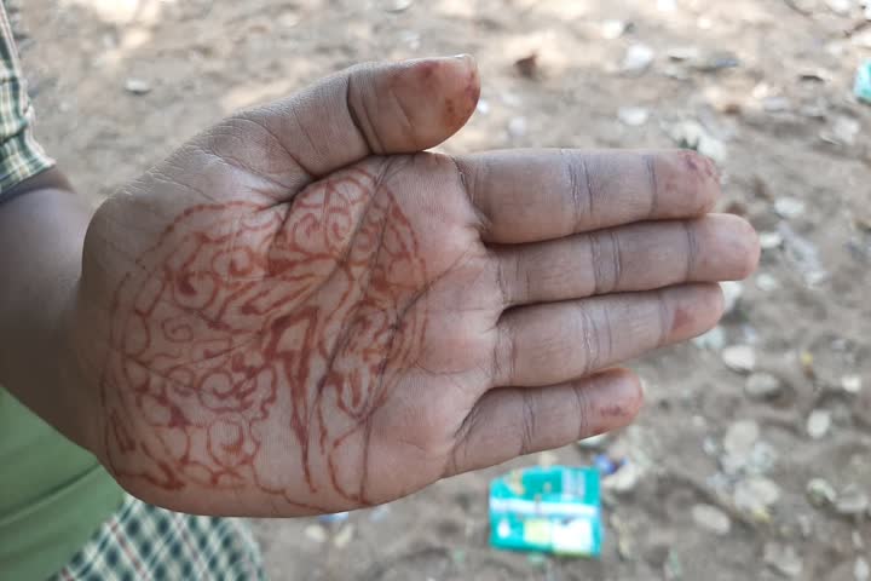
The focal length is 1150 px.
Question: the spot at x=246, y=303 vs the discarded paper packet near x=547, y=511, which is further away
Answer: The discarded paper packet near x=547, y=511.

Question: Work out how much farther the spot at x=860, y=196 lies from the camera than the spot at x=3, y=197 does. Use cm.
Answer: 45.0 centimeters.

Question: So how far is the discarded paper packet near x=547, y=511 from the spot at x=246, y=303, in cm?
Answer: 41.2 centimeters.

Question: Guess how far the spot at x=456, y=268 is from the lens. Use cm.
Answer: 64.8 centimeters.

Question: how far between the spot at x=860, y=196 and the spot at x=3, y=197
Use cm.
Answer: 81.1 centimeters.

